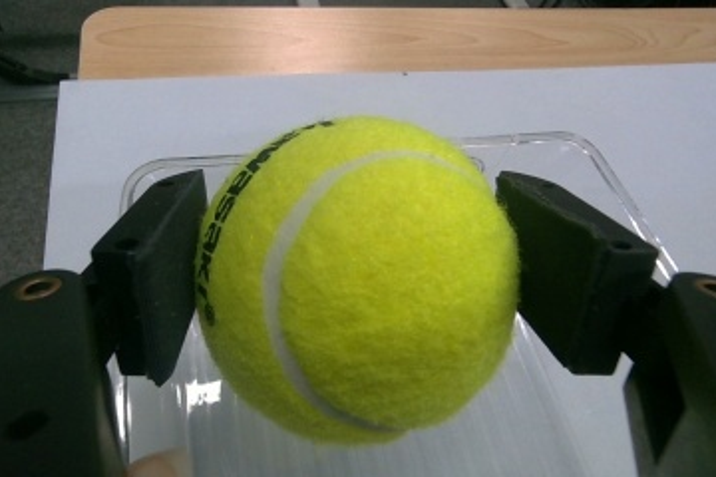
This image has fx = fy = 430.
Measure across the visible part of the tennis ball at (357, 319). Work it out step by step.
Real size ≈ 5.4 cm
Endpoints: (357, 118), (357, 442)
Apparent size = 442 - 118 = 324 px
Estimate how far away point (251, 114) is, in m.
0.24
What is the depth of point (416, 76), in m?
0.28
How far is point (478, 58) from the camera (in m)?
0.33
